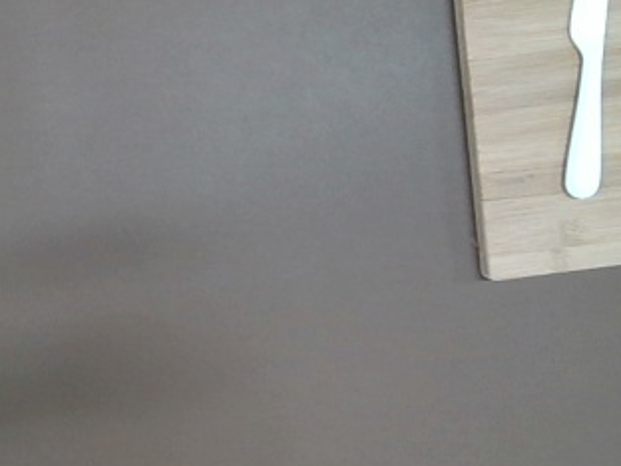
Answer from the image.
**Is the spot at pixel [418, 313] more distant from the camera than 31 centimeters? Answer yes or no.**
yes

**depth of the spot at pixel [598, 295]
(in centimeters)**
56.9 centimeters

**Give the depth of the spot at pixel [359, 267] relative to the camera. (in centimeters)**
54.3 centimeters

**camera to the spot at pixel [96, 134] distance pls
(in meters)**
0.507 meters

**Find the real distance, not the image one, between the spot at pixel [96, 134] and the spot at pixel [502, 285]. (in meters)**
0.298 meters

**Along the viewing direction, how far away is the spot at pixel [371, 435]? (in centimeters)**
55.7 centimeters

